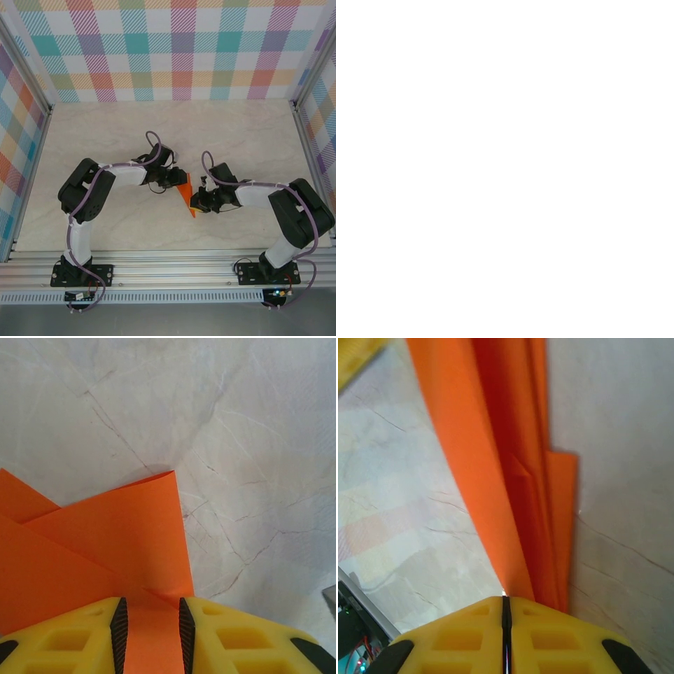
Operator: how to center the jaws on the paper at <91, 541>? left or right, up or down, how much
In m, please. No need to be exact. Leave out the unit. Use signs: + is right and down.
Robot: (-0.02, -0.03)
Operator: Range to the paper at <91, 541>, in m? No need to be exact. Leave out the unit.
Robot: 0.08
